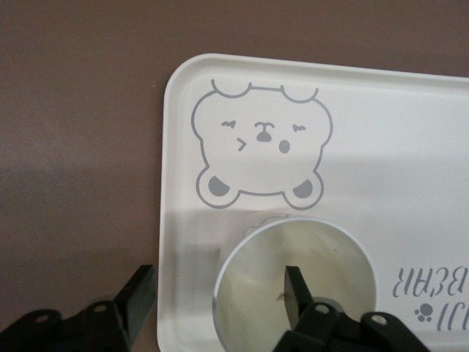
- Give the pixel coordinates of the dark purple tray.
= dark purple tray not found
- Can you see the tray?
= yes
